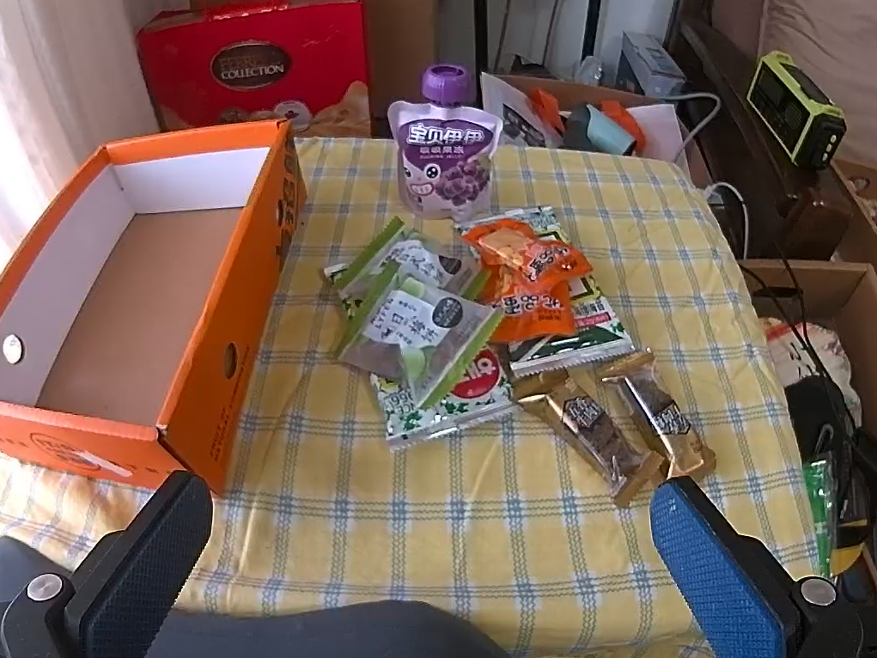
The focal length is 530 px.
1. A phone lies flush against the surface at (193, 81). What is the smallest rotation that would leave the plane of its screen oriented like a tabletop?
Approx. 89 deg
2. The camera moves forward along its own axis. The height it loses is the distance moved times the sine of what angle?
Approx. 52 deg
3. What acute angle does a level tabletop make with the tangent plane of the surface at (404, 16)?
Approx. 89 deg
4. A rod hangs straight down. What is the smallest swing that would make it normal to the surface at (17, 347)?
Approx. 77 deg
